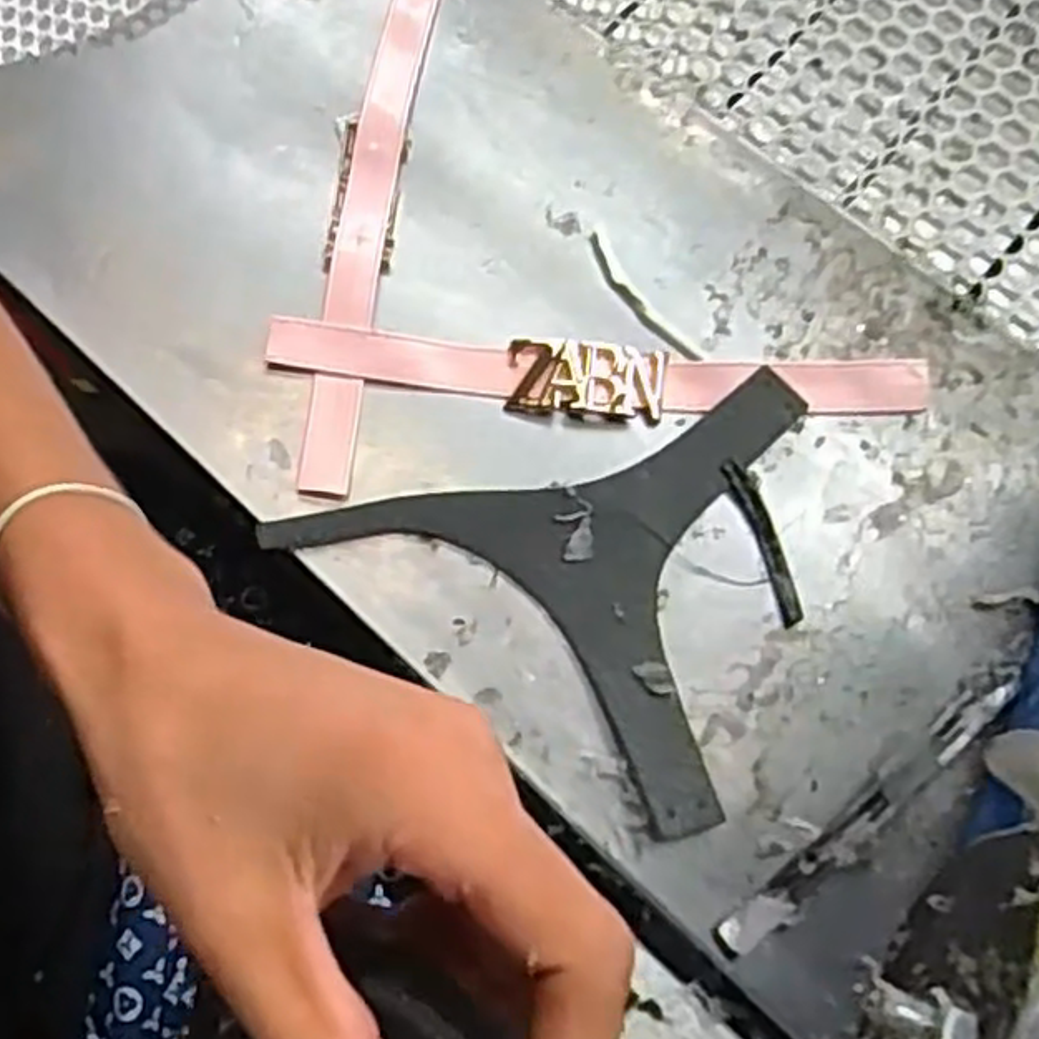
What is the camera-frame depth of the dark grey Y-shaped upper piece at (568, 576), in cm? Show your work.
Edge pixels: (259, 538), (803, 402)
Physical size parallel to the image plane ≈ 20.6 cm
Apparent size = √((803 - 259)² + (538 - 402)²) = 561 px
Focal length ≈ 1060 px
Depth = focal length × physical size / apparent size = 1060 × 20.6 / 561 = 38.9 cm
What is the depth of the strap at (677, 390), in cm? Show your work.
Edge pixels: (266, 354), (929, 394)
Physical size parallel to the image plane ≈ 26.0 cm
Apparent size = √((929 - 266)² + (394 - 354)²) = 664 px
Depth = focal length × physical size / apparent size = 1060 × 26.0 / 664 = 41.5 cm
